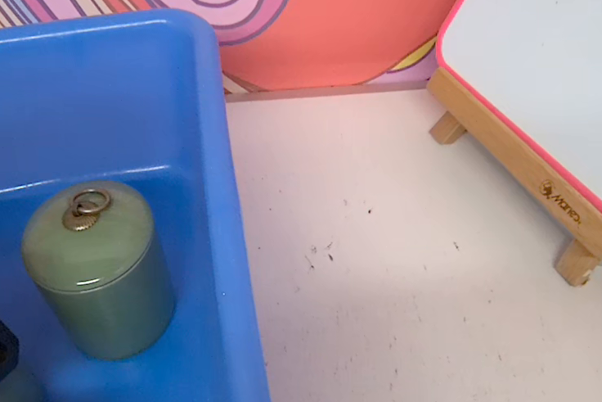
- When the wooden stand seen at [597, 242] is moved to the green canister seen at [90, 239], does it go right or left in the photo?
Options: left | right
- left
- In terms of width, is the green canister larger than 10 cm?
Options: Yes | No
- No
